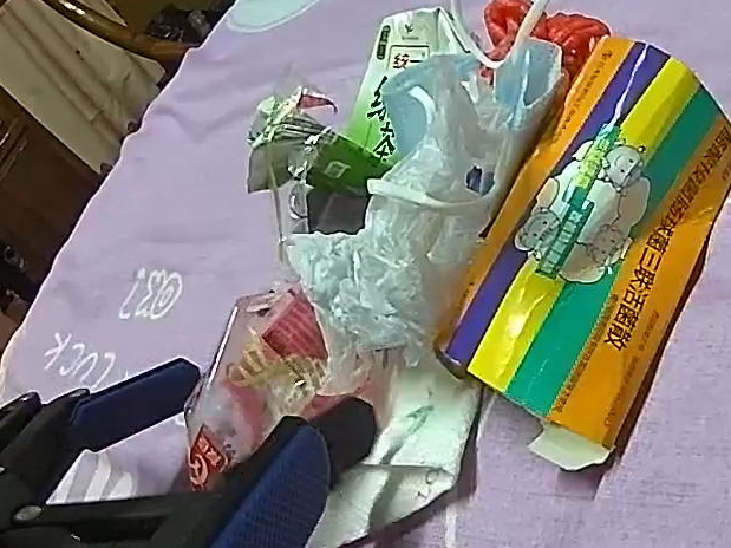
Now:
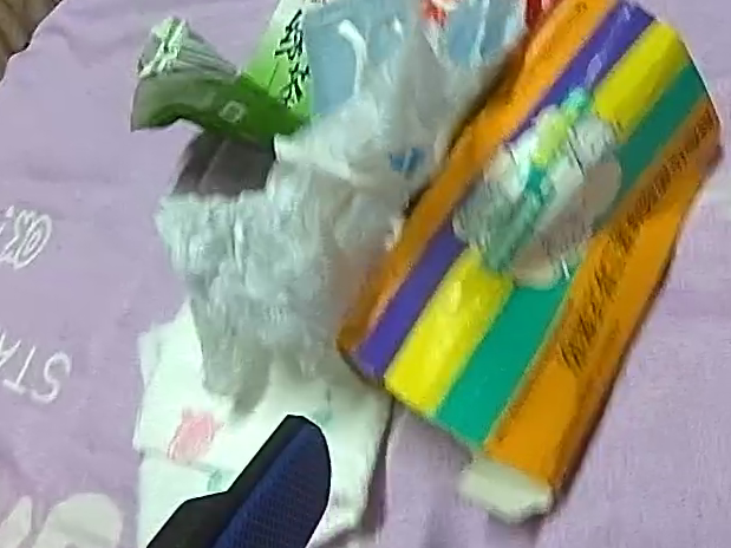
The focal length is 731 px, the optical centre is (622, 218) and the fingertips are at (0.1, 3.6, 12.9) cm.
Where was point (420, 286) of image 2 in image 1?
[493, 291]
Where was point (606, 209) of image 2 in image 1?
[640, 218]
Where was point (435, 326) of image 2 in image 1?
[505, 323]
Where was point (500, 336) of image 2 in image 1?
[555, 327]
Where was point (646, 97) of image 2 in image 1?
[664, 123]
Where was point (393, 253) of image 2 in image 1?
[473, 265]
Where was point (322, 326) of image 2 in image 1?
[421, 328]
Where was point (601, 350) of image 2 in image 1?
[644, 332]
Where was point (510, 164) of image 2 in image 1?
[557, 188]
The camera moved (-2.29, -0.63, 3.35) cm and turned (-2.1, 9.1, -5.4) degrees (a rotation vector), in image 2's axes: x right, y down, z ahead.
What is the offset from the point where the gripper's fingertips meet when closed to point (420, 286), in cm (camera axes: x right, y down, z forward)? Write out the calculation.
In image 1: (493, 291)
Lens distortion: small
Corrected for the turn = (493, 291) rotated by (2.1, -9.1, 5.4) degrees = (364, 248)
Shift in x = 364 − 420 = -56 px
Pixels from centre = 364 − 622 = -258 px
Depth = (focal length × move right − pixels from centre × move ahead) ÷ shift = (731 × (-2.29) − (-258) × 3.35) ÷ (-56) = (-1673.99 − (-864.3)) ÷ (-56) = -809.69 ÷ (-56) = 14.5 cm
Right of the camera = (x − centre x) × depth ÷ focal length = (420 − 622) × 14.5 ÷ 731 = -4.0 cm
Down from the camera = (y − centre y) × depth ÷ focal length = (286 − 218) × 14.5 ÷ 731 = 1.3 cm
From the fingertips = (right, down, depth) − fingertips = (-4.0, 1.3, 14.5) − (0.1, 3.6, 12.9) = (-4.1, -2.3, 1.6) cm
Between the fingers? no
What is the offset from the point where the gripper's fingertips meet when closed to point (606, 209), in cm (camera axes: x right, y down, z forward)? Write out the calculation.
In image 1: (640, 218)
Lens distortion: small
Corrected for the turn = (640, 218) rotated by (2.1, -9.1, 5.4) degrees = (525, 187)
Shift in x = 525 − 606 = -81 px
Pixels from centre = 525 − 622 = -97 px
Depth = (focal length × move right − pixels from centre × move ahead) ÷ shift = (731 × (-2.29) − (-97) × 3.35) ÷ (-81) = (-1673.99 − (-324.95)) ÷ (-81) = -1349.04 ÷ (-81) = 16.7 cm
Right of the camera = (x − centre x) × depth ÷ focal length = (606 − 622) × 16.7 ÷ 731 = -0.4 cm
Down from the camera = (y − centre y) × depth ÷ focal length = (209 − 218) × 16.7 ÷ 731 = -0.2 cm
From the fingertips = (right, down, depth) − fingertips = (-0.4, -0.2, 16.7) − (0.1, 3.6, 12.9) = (-0.5, -3.8, 3.8) cm
Between the fingers? no
